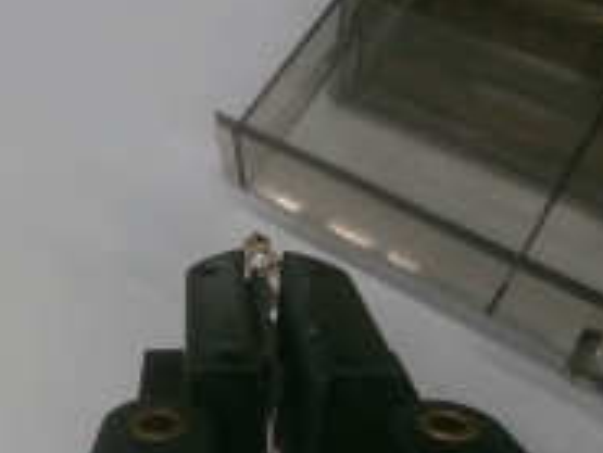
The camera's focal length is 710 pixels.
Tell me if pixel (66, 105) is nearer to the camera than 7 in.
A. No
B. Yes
A
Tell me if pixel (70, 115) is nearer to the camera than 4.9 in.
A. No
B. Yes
A
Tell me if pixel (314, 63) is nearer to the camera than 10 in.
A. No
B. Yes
B
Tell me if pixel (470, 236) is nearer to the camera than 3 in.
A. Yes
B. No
B
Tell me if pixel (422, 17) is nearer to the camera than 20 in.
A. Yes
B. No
A
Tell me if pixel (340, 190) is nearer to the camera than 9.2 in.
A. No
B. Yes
B
